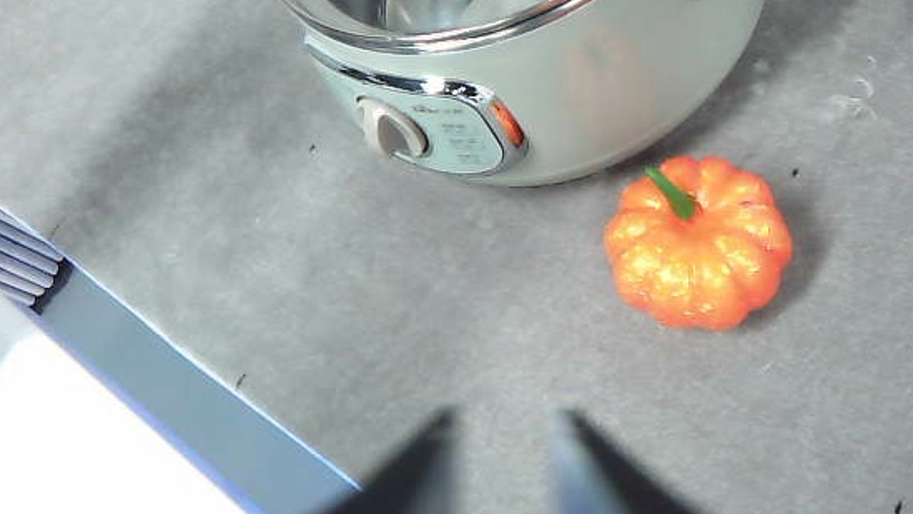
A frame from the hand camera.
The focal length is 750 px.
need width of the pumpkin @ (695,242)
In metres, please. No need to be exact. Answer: approx. 0.08 meters
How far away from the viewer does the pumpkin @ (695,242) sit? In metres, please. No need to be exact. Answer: approx. 0.33 meters
